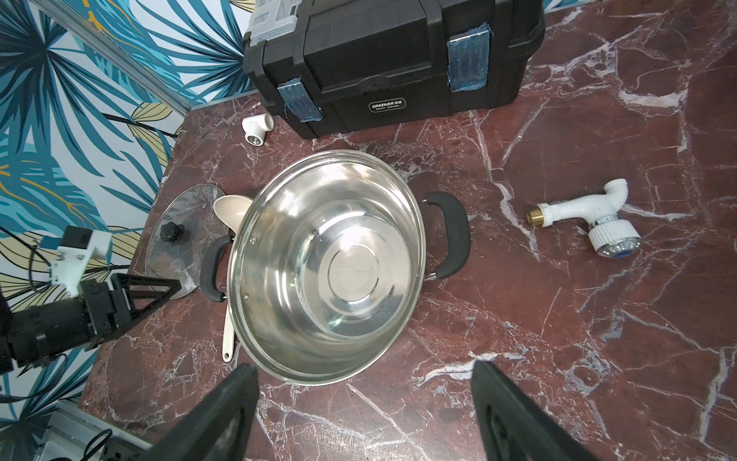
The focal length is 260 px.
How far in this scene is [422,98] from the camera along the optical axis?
1.303 ft

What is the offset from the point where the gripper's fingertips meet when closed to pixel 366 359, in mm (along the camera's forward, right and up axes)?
(157, 4, -70)

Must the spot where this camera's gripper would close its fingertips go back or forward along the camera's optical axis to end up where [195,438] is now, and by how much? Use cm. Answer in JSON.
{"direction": "back", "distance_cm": 3.0}

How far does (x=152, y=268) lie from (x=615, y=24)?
948 mm

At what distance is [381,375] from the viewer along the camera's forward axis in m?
0.346

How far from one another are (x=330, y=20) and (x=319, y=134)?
0.656 feet

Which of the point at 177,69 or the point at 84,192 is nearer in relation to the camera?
the point at 84,192

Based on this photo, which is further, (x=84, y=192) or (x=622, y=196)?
(x=84, y=192)

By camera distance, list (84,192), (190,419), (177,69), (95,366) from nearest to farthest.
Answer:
(190,419) → (95,366) → (84,192) → (177,69)

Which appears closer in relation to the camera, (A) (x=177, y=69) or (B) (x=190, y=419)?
(B) (x=190, y=419)

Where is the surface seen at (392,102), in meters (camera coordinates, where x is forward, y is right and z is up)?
(0.413, 0.049, 0.184)

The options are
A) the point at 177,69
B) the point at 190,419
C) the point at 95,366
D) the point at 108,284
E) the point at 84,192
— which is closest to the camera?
the point at 190,419

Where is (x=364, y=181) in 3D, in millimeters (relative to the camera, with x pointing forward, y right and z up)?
(350, 4, 57)

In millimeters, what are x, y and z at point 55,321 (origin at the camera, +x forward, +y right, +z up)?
(288, -342, -99)

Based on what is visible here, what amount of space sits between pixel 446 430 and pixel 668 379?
22.3cm

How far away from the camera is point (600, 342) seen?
27.9cm

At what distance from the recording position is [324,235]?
44.3 cm

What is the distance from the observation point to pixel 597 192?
324mm

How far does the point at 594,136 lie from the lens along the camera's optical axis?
34.6 cm

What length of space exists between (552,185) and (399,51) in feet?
0.857

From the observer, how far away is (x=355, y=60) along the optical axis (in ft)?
1.154

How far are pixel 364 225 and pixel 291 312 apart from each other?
0.553ft

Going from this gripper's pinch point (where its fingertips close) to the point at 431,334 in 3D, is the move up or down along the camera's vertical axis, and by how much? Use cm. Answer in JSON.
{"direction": "down", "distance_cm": 8.2}

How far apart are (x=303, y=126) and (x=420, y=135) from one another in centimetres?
22.0

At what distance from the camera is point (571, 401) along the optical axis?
27.2 centimetres

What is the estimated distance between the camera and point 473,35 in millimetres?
298

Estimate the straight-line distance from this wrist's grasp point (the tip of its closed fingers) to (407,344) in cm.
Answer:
27.5
